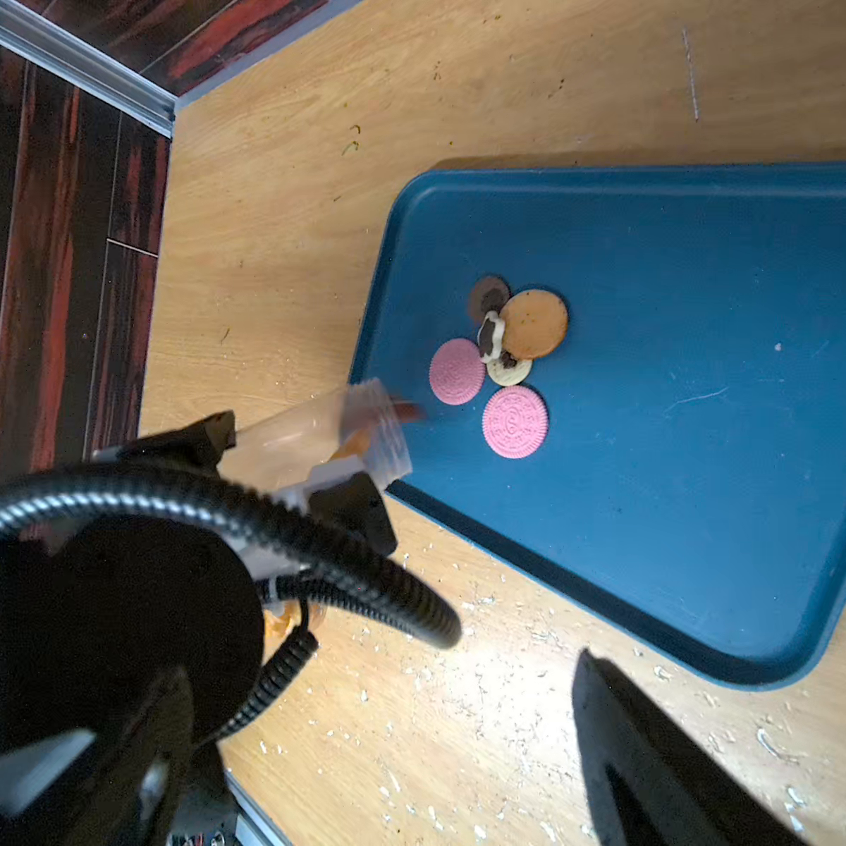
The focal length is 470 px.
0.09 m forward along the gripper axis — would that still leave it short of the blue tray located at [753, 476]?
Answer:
Yes.
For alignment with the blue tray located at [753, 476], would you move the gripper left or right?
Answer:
Right, no doubt.
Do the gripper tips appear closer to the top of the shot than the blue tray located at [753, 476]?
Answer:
No.
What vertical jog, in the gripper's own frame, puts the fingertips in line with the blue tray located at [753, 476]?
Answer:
The gripper should go 0.034 m down.
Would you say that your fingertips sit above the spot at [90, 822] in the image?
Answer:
Yes.
